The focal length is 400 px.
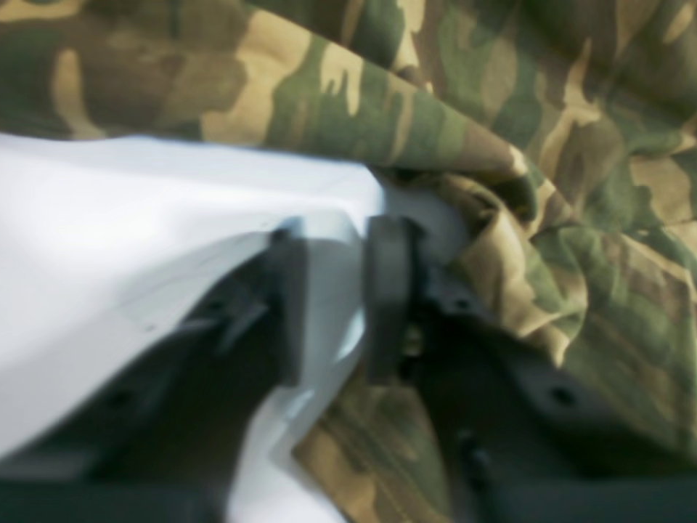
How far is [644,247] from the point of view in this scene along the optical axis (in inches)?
6.02

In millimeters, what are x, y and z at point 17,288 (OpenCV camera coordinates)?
(-86, 7, 101)

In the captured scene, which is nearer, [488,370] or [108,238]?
[488,370]

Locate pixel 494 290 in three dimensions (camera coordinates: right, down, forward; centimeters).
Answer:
(4.2, 0.9, 11.5)

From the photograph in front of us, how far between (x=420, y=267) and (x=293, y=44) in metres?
0.072

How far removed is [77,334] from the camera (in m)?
0.104

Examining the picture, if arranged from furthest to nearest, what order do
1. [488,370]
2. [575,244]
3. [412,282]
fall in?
[575,244]
[412,282]
[488,370]

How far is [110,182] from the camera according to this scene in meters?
0.114

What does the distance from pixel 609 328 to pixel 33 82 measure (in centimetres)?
19.3

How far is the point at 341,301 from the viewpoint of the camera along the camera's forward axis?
125mm

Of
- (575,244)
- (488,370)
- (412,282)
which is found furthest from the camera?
(575,244)

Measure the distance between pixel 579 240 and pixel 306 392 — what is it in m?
0.109

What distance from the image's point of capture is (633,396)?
0.464 ft

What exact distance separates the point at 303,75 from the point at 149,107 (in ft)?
0.136

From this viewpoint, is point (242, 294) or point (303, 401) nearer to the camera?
point (242, 294)

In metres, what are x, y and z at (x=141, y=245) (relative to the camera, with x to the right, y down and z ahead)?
(-0.060, -0.004, 0.114)

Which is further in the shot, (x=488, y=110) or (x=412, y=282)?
(x=488, y=110)

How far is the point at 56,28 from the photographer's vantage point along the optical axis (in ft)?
0.317

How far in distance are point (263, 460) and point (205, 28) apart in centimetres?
12.2

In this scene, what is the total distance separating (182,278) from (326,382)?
54 mm

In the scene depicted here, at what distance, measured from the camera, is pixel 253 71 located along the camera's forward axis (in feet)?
0.352

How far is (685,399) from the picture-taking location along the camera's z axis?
0.454ft

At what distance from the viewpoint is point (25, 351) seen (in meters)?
0.100
